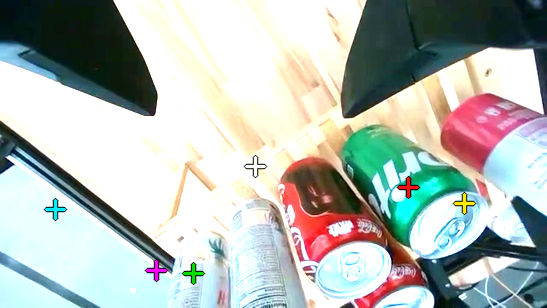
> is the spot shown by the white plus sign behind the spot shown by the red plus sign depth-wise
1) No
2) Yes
2
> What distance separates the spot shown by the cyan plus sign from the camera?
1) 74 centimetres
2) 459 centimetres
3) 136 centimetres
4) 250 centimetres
3
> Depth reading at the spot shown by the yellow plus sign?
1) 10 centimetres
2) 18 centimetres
2
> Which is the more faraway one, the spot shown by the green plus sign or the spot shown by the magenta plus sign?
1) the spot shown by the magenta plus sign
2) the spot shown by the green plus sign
1
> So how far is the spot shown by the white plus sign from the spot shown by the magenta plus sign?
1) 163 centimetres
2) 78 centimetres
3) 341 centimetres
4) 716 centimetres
1
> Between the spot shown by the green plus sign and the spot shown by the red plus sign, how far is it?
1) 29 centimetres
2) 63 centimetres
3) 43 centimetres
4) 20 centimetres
4
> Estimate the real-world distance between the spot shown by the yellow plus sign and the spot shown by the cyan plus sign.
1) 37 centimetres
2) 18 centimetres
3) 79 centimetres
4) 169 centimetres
4
